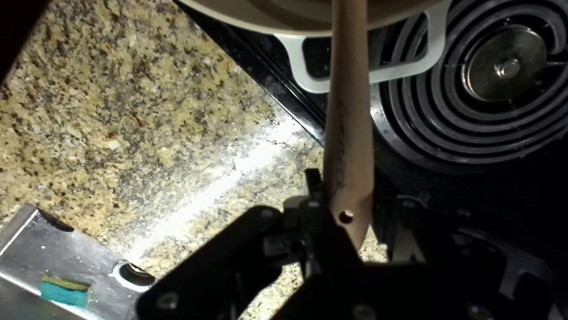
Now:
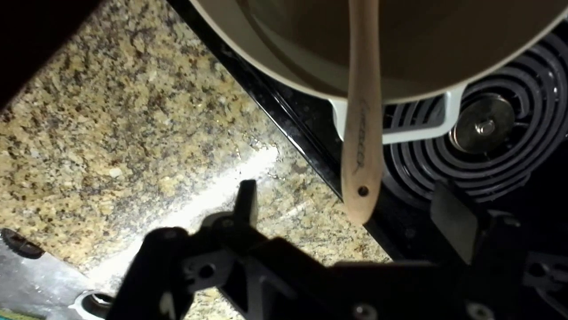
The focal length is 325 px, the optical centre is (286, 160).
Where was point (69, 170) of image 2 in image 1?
[70, 144]
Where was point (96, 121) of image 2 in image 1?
[86, 92]
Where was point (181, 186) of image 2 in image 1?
[179, 157]
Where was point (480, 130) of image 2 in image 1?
[500, 73]
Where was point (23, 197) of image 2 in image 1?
[35, 173]
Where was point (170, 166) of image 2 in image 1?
[164, 135]
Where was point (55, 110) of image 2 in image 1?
[46, 84]
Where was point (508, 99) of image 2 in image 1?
[537, 30]
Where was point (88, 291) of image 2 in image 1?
[123, 261]
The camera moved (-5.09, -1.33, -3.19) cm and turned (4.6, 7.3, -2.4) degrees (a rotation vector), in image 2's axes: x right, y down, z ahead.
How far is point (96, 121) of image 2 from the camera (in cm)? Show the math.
Match in image 1: (86, 92)
Lens distortion: small
Corrected for the turn = (86, 92) rotated by (-4.6, -7.3, 2.4) degrees = (30, 104)
Parallax in x = 30 - 96 = -66 px
Pixels from centre = 30 - 286 = -256 px
Depth = (focal length × move right - pixels from centre × move ahead) / parallax = (325 × (-5.09) - (-256) × (-3.19)) / (-66) = (-1654.25 - 816.64) / (-66) = -2470.89 / (-66) = 37.4 cm
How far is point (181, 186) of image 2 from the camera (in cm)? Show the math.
Match in image 1: (179, 157)
Lens distortion: small
Corrected for the turn = (179, 157) rotated by (-4.6, -7.3, 2.4) degrees = (130, 178)
Parallax in x = 130 - 181 = -51 px
Pixels from centre = 130 - 286 = -156 px
Depth = (focal length × move right - pixels from centre × move ahead) / parallax = (325 × (-5.09) - (-156) × (-3.19)) / (-51) = (-1654.25 - 497.64) / (-51) = -2151.89 / (-51) = 42.2 cm
